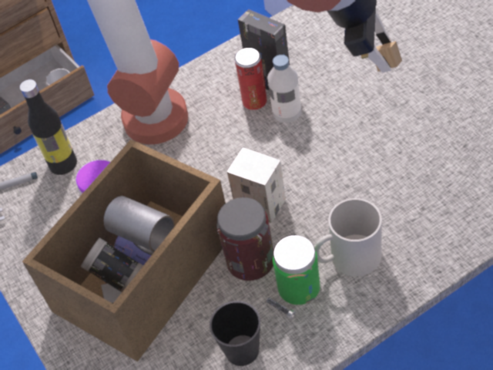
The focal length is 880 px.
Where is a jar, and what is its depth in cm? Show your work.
Pixel: (296, 270)
Edge pixels: (275, 273), (318, 267)
Size in pixels = sqrt((318 - 275)**2 + (273 - 267)**2) = 43 px
True size ~ 7.3 cm
Distance = focal length * true size / size in pixels = 880 * 7.3 / 43 = 149.4 cm
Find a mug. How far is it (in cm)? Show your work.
Pixel: (353, 227)
Edge pixels: (339, 270), (370, 202)
Size in pixels = sqrt((370 - 339)**2 + (270 - 202)**2) = 75 px
True size ~ 13.7 cm
Distance = focal length * true size / size in pixels = 880 * 13.7 / 75 = 160.7 cm
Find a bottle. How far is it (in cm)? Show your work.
Pixel: (284, 91)
Edge pixels: (269, 90), (298, 87)
Size in pixels = sqrt((298 - 269)**2 + (90 - 87)**2) = 29 px
True size ~ 5.7 cm
Distance = focal length * true size / size in pixels = 880 * 5.7 / 29 = 173.0 cm
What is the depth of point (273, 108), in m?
1.796
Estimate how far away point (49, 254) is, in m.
1.500
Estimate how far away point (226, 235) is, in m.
1.488
